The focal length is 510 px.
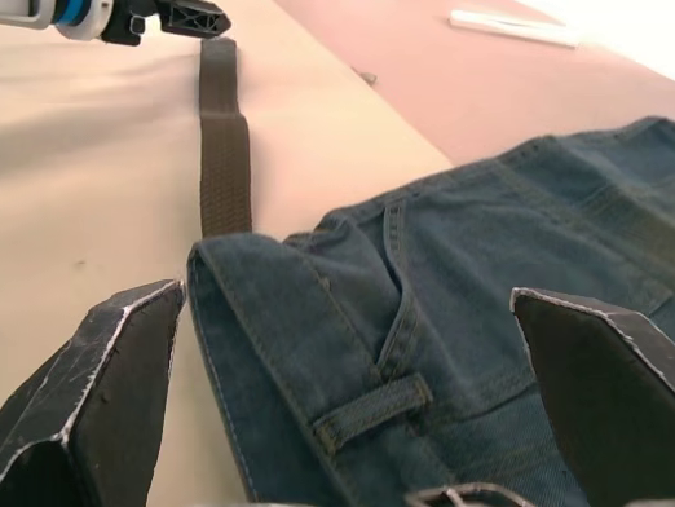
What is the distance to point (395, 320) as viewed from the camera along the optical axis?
0.811 ft

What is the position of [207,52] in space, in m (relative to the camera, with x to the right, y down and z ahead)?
(-0.122, -0.188, 0.464)

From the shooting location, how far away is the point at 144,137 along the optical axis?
14.23 inches

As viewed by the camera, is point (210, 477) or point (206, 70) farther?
point (206, 70)

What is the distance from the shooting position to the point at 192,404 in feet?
0.728

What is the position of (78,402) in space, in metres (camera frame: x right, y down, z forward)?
(-0.031, 0.018, 0.060)

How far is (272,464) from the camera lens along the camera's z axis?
0.648 ft

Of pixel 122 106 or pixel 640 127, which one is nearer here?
pixel 122 106

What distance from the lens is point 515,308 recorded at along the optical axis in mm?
106

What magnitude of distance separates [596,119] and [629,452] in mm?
504

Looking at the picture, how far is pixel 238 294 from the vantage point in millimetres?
237

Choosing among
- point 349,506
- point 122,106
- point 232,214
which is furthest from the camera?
point 122,106

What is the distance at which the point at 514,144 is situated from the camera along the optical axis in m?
0.439

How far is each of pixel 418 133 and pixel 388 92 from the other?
0.240 ft

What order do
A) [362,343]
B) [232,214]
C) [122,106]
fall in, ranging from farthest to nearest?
[122,106] > [232,214] > [362,343]

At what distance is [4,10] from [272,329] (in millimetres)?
263

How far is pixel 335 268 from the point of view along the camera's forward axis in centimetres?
26.9

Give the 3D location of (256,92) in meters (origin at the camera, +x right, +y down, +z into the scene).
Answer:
(-0.071, -0.141, 0.438)

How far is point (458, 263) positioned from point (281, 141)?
0.550 ft

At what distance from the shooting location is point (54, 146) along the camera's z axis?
0.336 metres

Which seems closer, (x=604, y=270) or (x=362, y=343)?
(x=362, y=343)

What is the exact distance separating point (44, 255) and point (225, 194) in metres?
0.107

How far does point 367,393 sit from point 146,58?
0.381 m
